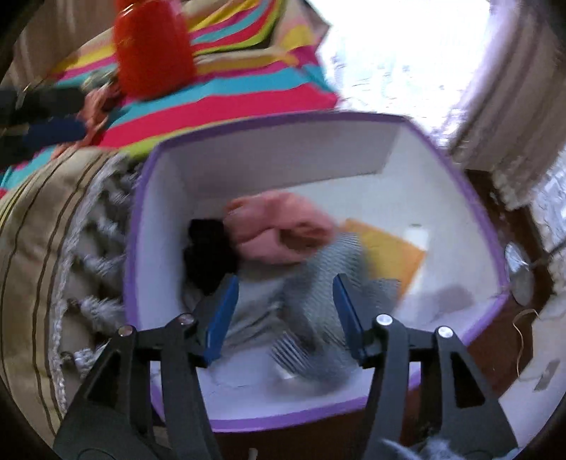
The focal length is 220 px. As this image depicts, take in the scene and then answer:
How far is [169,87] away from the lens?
25.0 centimetres

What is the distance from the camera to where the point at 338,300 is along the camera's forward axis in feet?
0.324

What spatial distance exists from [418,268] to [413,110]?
1.020 meters

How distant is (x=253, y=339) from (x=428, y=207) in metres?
0.240

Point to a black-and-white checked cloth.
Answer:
[329,269]

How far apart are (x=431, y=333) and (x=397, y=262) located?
156 mm

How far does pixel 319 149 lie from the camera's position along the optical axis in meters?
0.248

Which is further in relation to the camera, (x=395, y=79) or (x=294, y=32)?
(x=395, y=79)

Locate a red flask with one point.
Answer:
[152, 53]

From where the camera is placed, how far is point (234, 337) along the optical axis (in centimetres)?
19.4

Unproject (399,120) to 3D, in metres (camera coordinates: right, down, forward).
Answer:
(0.140, -0.123, 0.224)

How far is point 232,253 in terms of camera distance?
0.224 m

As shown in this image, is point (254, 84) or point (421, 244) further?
point (254, 84)

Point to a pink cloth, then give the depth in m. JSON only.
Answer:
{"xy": [279, 230], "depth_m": 0.219}

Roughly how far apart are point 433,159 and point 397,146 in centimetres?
6.4

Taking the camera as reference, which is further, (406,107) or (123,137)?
(406,107)

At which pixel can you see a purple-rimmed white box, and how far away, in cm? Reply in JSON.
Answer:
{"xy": [318, 120], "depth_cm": 21.2}

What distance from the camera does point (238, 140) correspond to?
21.2 centimetres

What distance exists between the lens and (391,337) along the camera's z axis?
6.2 centimetres

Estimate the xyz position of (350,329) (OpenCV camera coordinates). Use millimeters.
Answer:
(26, 45, 78)

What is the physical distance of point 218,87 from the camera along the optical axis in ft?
0.898

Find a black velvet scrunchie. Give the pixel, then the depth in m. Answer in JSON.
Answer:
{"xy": [209, 251], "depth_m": 0.215}
